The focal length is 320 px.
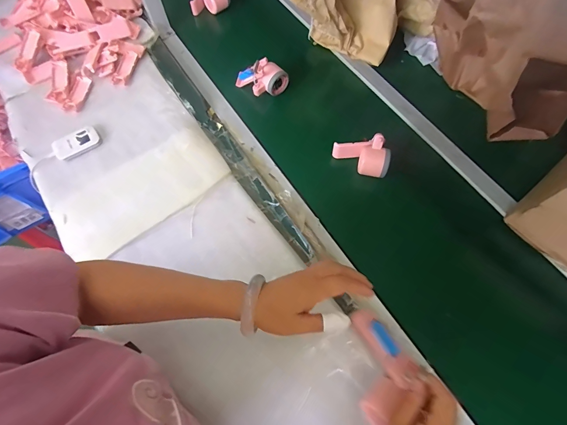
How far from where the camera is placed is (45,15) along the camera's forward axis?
30.89 inches

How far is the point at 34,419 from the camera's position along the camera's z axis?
0.182 meters

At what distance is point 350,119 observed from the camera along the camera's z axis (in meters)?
0.944

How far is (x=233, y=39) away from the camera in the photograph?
2.958 ft

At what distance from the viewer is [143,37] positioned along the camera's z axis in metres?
0.822

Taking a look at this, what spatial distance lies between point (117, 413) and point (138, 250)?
40.9cm

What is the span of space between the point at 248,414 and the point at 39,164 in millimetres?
657

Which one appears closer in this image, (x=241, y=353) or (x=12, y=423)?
(x=12, y=423)

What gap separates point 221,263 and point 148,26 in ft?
2.268

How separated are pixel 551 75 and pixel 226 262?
2.503ft

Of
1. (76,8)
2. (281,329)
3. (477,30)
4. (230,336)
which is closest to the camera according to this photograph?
(281,329)

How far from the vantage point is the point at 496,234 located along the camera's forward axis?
0.638 metres

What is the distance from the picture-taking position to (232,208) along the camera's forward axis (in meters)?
0.636

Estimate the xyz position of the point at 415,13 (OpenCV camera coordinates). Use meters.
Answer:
(0.310, -0.468, 0.759)

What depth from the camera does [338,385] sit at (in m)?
0.501

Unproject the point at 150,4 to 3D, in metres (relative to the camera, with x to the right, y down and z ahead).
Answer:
(-0.338, -0.527, 0.796)

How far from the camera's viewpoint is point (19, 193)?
82.3 cm

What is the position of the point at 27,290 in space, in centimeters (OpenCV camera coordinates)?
(-20.4, 6.2, 24.7)

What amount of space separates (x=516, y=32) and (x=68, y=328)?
771 mm

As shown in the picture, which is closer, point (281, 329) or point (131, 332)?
point (281, 329)

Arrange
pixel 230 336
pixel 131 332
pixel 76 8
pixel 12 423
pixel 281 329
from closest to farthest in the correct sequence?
pixel 12 423
pixel 281 329
pixel 131 332
pixel 230 336
pixel 76 8

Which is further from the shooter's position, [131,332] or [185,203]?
[185,203]

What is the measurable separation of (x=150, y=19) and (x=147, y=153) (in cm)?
40.8
